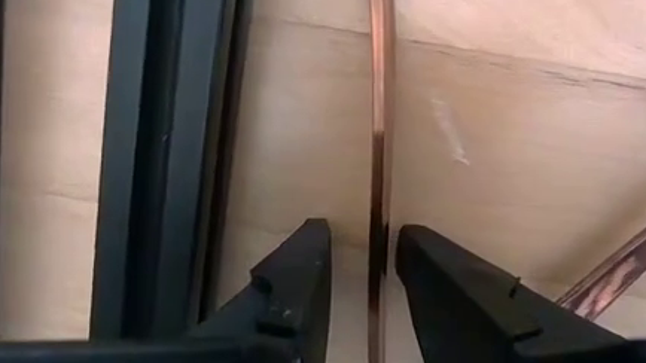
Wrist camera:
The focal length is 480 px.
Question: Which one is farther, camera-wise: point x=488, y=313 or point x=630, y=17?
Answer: Point x=630, y=17

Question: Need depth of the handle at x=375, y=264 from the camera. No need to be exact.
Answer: 102 millimetres

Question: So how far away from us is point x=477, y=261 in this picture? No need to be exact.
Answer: 84 millimetres

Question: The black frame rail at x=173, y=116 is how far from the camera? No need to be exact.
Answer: 85 millimetres

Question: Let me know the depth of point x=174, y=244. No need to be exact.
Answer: 91 millimetres

